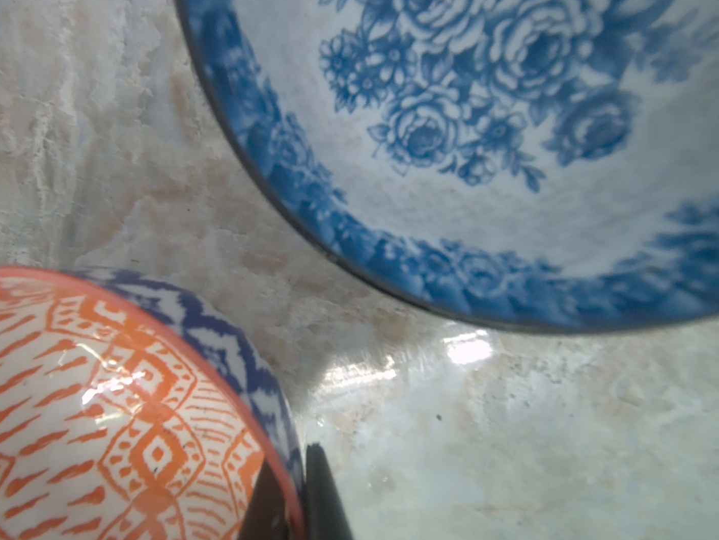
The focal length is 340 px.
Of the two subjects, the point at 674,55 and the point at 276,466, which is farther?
the point at 674,55

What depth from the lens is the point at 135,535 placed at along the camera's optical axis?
0.111m

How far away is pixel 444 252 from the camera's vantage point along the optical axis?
0.231ft

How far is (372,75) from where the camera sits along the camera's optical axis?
3.50 inches

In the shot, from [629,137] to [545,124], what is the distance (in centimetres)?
1.6

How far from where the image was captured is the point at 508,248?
75mm

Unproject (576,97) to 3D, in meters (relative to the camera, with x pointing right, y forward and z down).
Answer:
(0.049, 0.092, -0.038)

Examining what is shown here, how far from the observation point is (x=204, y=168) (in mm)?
108

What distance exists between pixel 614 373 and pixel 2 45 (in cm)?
22.8

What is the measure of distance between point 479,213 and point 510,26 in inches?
1.74

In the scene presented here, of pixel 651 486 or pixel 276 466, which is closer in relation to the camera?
pixel 276 466

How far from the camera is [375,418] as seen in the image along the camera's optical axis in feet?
0.431

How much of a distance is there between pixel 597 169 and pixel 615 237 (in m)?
0.022

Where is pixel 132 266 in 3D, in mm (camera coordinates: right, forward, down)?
(-87, 117, -1)

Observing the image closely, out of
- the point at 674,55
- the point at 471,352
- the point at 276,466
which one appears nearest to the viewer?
the point at 276,466

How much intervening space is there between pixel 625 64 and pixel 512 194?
34mm

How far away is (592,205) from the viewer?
82 millimetres

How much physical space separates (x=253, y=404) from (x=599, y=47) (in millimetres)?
106

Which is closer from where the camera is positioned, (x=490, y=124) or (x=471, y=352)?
(x=490, y=124)

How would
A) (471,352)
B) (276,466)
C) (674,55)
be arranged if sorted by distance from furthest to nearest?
(471,352)
(674,55)
(276,466)

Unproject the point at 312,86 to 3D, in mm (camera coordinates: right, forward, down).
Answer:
(-11, 78, -39)

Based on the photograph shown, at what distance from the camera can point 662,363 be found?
0.125 meters

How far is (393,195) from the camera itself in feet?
0.270
